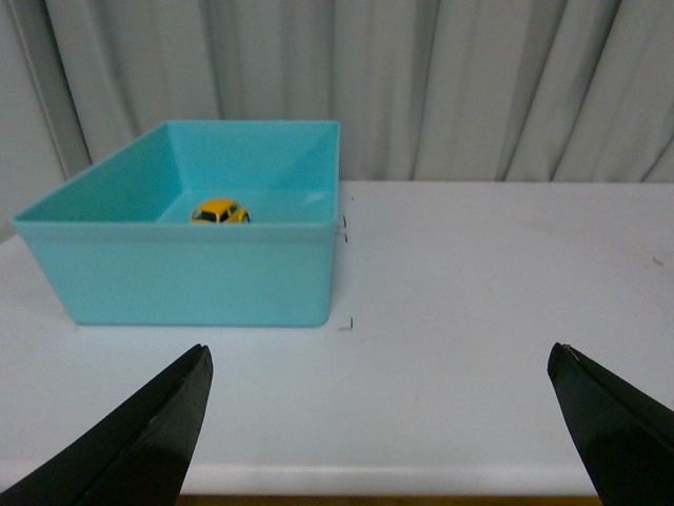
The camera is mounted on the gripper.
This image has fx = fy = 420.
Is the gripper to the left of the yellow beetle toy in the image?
no

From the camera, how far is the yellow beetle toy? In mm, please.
Maybe 497 mm.

